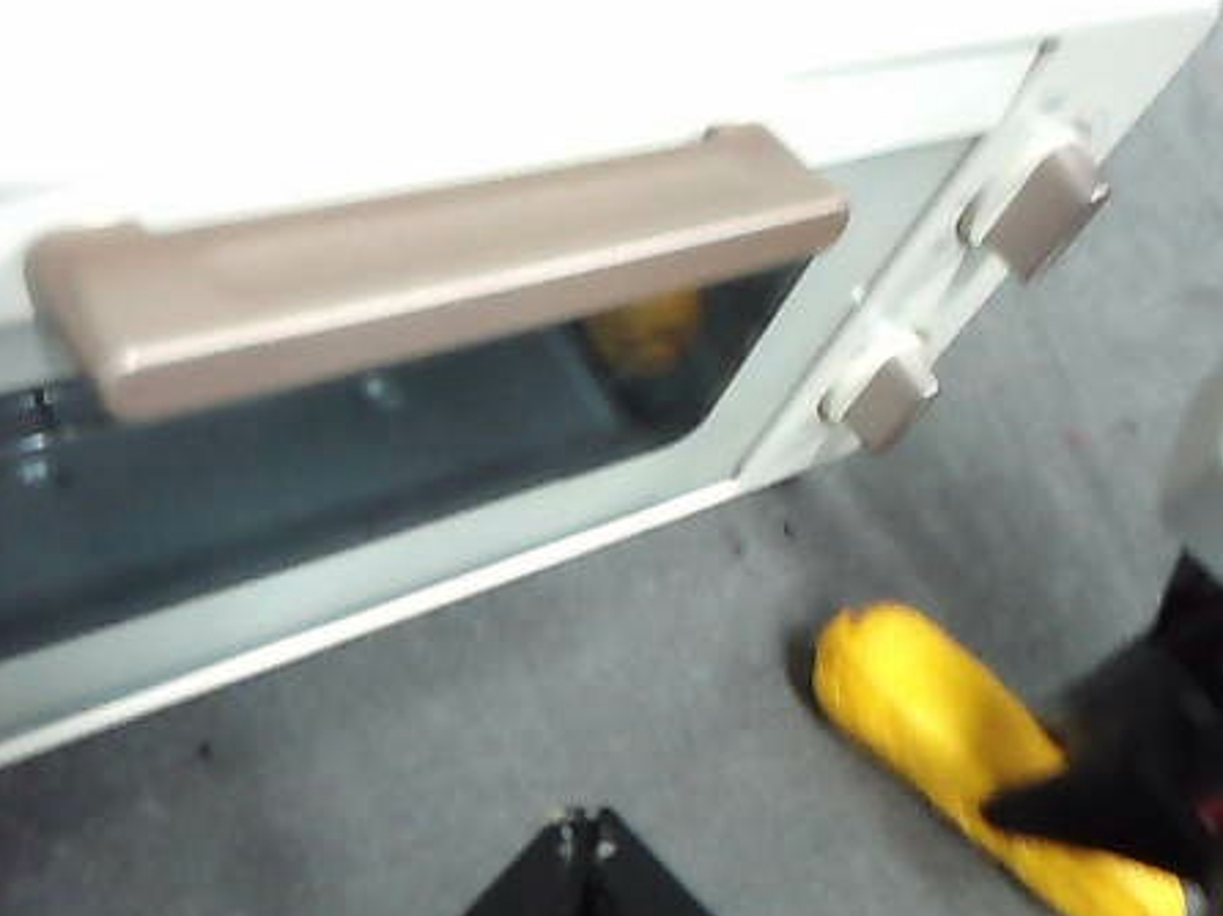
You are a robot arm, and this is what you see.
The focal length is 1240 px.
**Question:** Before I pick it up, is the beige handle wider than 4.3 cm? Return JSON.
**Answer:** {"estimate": false}

